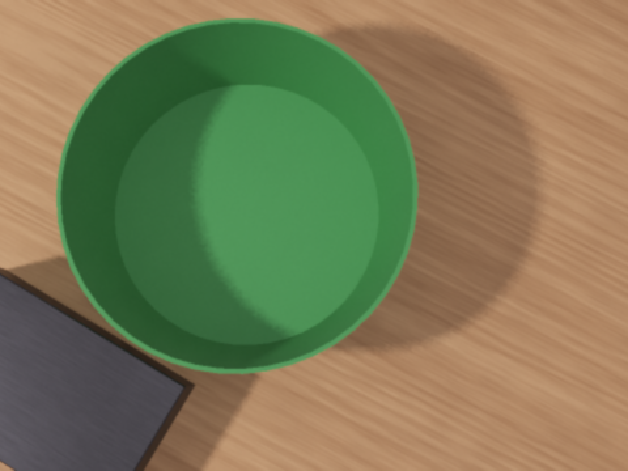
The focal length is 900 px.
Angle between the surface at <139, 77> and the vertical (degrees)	11
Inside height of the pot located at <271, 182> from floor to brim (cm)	5.7
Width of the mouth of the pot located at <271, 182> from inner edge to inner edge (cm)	15.7
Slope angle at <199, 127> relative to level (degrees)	0
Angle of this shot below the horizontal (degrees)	82
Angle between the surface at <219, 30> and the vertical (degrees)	10
